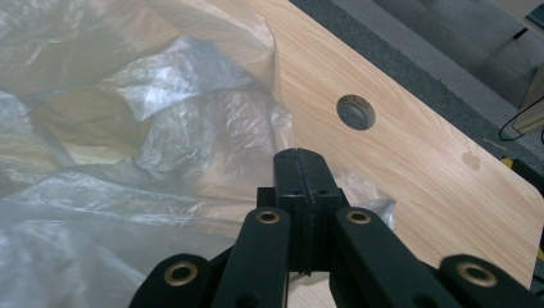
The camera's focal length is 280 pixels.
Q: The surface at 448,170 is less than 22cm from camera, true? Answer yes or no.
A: No.
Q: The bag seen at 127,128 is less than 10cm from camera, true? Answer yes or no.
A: No.
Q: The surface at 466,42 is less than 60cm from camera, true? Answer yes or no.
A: No.
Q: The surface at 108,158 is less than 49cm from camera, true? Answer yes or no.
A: Yes.
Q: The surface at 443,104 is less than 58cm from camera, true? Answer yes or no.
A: No.
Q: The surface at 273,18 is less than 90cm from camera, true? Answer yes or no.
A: Yes.
